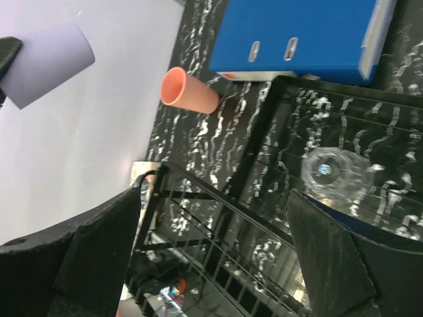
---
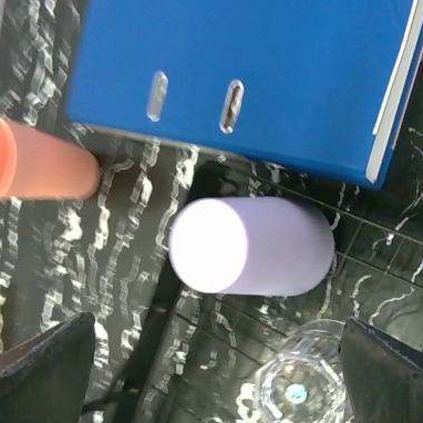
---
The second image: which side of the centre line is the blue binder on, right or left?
right
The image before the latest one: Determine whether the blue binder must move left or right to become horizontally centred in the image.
left
